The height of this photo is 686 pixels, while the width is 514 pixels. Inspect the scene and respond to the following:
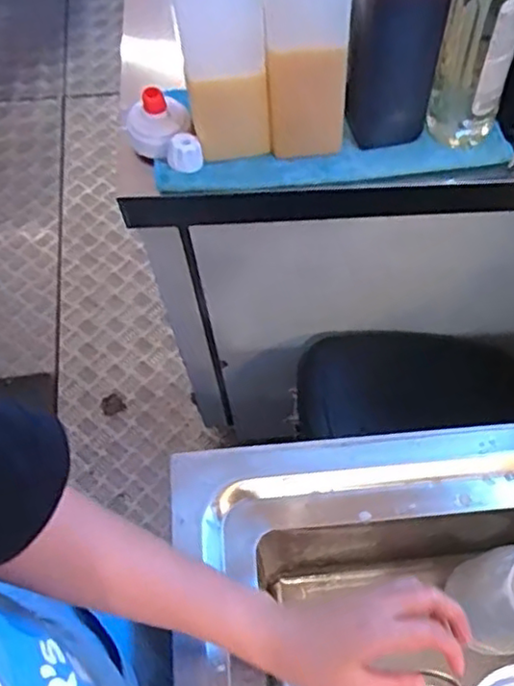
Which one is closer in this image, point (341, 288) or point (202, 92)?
point (202, 92)

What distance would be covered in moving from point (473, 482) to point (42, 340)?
4.150 feet

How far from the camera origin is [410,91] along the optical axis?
2.319ft

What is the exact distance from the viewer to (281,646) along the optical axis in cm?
38.6

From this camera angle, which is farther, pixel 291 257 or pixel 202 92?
pixel 291 257

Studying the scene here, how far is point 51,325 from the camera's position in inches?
64.28

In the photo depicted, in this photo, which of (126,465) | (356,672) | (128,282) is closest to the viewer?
(356,672)

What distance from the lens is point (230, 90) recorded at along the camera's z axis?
691mm

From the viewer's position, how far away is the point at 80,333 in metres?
1.621

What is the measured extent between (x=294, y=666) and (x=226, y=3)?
540 millimetres

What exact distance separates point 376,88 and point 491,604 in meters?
0.516

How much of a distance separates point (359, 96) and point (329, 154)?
6.8cm

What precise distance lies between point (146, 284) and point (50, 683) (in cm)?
139.0

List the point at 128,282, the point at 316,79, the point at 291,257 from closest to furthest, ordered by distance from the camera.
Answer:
the point at 316,79 → the point at 291,257 → the point at 128,282

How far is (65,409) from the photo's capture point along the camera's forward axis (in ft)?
4.912

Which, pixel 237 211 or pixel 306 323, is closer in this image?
pixel 237 211

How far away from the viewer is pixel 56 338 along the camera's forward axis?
161.5cm

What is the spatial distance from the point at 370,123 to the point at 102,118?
1373mm

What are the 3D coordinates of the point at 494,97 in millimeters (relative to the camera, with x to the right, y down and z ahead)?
(248, -246, 689)

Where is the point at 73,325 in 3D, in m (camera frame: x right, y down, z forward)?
(-0.421, -0.025, 1.630)

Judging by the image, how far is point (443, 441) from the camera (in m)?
0.573

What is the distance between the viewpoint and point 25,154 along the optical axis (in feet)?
6.359

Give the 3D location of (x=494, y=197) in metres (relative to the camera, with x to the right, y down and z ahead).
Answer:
(0.276, -0.161, 0.752)
